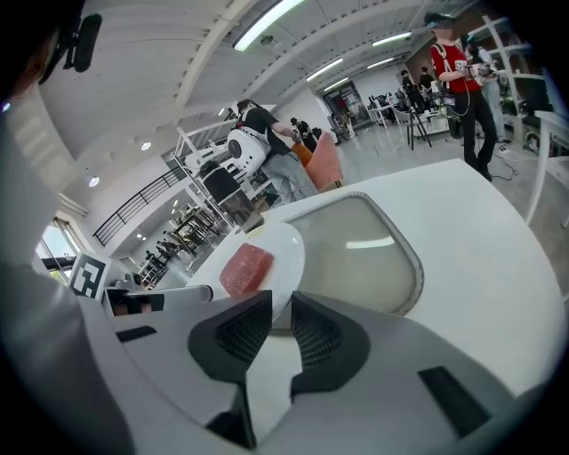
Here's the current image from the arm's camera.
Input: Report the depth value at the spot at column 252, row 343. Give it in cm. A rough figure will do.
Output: About 7 cm
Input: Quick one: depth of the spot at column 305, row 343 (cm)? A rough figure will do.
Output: About 8 cm
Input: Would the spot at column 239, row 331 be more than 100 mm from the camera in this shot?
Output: No
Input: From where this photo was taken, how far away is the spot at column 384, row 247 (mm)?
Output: About 146 mm
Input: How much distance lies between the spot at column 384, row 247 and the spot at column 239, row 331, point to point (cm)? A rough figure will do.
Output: About 18 cm
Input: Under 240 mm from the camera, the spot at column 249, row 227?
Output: No
